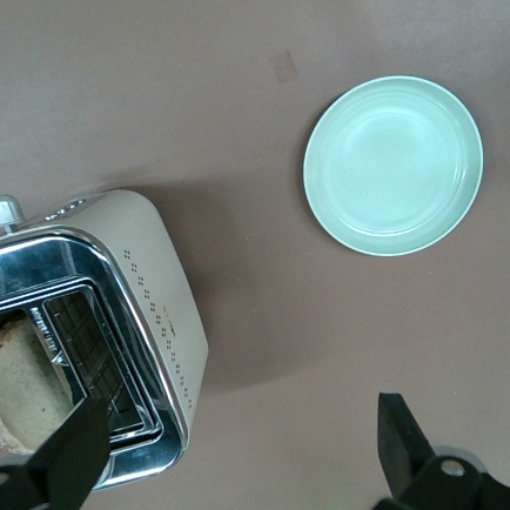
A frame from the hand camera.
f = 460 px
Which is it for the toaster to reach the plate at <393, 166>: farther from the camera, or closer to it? farther
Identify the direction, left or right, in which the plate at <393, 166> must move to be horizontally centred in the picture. left
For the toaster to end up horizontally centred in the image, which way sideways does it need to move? right
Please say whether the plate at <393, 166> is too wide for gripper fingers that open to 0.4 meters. nope
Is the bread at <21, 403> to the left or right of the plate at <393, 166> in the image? left
